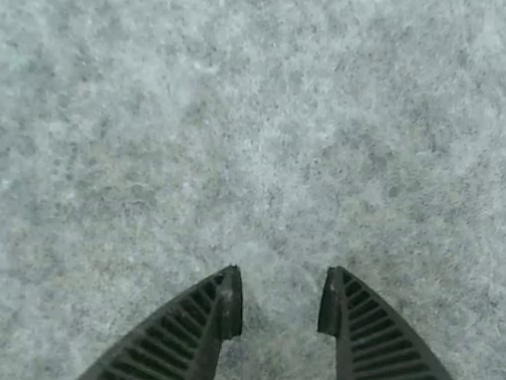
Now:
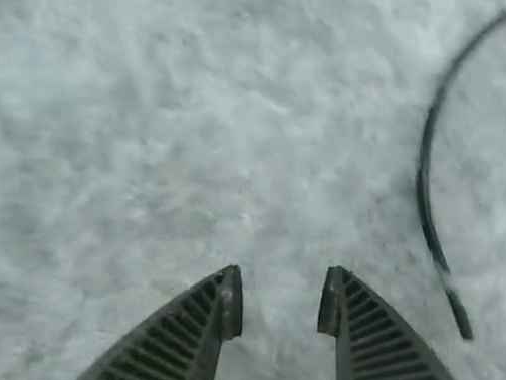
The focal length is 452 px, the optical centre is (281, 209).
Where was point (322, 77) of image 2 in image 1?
[253, 33]
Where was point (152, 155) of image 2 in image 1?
[76, 132]
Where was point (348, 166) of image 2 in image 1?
[292, 123]
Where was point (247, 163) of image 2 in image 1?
[182, 130]
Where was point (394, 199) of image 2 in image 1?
[344, 152]
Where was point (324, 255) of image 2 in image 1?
[276, 217]
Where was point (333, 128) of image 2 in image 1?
[271, 84]
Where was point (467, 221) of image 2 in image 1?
[424, 167]
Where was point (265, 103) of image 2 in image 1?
[194, 65]
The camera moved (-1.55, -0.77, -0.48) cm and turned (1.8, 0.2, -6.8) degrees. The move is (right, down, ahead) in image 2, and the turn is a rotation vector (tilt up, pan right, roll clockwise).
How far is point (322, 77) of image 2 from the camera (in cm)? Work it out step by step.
Same point in image 1: (253, 33)
Lens distortion: small
Without the rotation = (253, 33) rotated by (-1.8, -0.2, 6.8) degrees = (272, 47)
Disparity in x = 272 - 322 = -50 px
Pixels from centre = 272 - 281 = -9 px
Depth = (focal length * move right - pixels from centre * move ahead) / disparity = (452 * (-1.55) - (-9) * (-0.48)) / (-50) = (-700.6 - 4.32) / (-50) = -704.92 / (-50) = 14.1 cm
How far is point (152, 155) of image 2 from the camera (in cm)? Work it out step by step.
Same point in image 1: (76, 132)
Lens distortion: small
Without the rotation = (76, 132) rotated by (-1.8, -0.2, 6.8) degrees = (85, 123)
Disparity in x = 85 - 152 = -67 px
Pixels from centre = 85 - 281 = -196 px
Depth = (focal length * move right - pixels from centre * move ahead) / disparity = (452 * (-1.55) - (-196) * (-0.48)) / (-67) = (-700.6 - 94.08) / (-67) = -794.68 / (-67) = 11.9 cm
